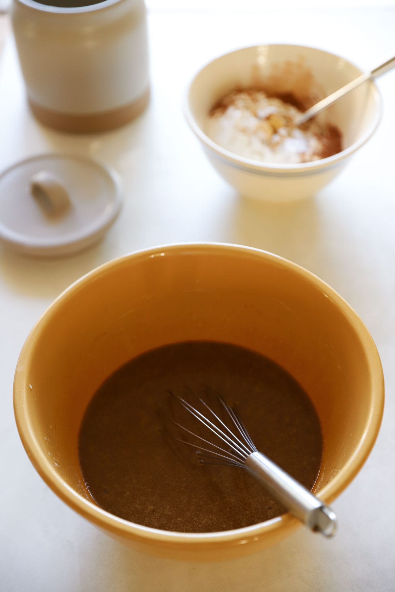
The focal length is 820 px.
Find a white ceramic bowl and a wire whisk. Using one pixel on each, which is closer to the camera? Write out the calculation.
White ceramic bowl: pixel (303, 85), depth ≈ 83.9 cm
Wire whisk: pixel (253, 463), depth ≈ 50.2 cm
Depths: 50.2 < 83.9
Closer: wire whisk
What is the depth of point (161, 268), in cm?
59.5
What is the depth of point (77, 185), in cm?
78.6
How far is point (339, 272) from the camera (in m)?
0.742
